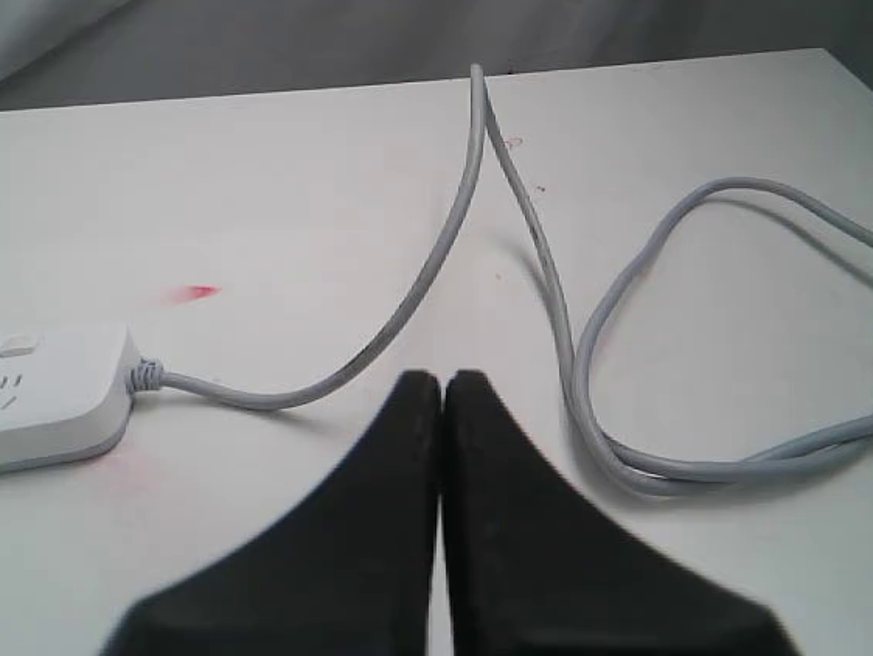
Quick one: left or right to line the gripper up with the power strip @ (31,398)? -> left
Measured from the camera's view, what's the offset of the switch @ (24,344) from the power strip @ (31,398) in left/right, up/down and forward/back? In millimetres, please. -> 20 left, then 20 up, then 31 forward
